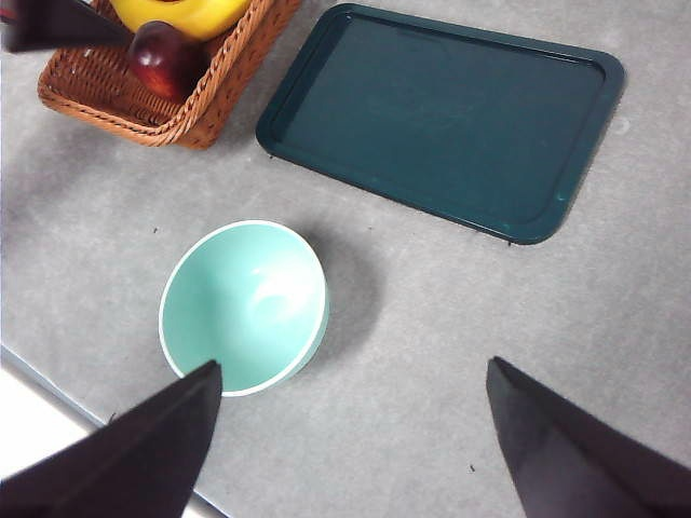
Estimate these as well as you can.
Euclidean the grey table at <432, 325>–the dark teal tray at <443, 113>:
7 inches
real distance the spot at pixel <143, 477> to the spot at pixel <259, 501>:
11 inches
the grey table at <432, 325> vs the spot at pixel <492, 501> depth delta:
2 inches
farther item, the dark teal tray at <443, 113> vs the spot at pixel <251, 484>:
the dark teal tray at <443, 113>
